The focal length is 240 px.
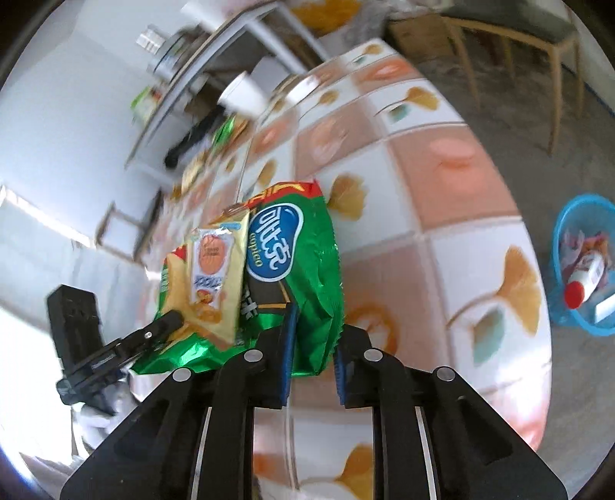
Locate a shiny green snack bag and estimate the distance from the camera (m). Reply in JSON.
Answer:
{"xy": [308, 269], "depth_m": 0.107}

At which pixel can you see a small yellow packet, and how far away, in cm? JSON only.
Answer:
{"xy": [215, 269], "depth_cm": 14.2}

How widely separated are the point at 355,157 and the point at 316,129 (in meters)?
0.08

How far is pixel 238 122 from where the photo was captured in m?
0.38

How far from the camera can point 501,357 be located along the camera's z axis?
0.227 feet

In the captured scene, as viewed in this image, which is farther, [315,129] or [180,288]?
[315,129]

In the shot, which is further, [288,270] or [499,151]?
[499,151]

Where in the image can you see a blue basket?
(557, 246)

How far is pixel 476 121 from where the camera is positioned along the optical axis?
1.903 feet

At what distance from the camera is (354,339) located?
8.5 cm

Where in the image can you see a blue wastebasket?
(557, 292)

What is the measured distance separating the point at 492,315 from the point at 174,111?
202.9 cm

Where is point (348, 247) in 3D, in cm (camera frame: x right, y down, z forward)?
(1.9, -0.3, 13.5)

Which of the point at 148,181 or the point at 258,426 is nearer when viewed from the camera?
the point at 258,426

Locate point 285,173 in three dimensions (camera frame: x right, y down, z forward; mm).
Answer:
(-28, -75, 211)

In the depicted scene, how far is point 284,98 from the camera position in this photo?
12.25 inches

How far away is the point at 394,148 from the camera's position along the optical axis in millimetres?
145

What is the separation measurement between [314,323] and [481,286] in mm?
77

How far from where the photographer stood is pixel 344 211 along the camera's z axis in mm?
148

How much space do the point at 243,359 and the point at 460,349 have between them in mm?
86

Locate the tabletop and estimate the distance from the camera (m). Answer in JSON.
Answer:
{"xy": [442, 215], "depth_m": 0.109}

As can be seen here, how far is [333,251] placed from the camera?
10.9 cm
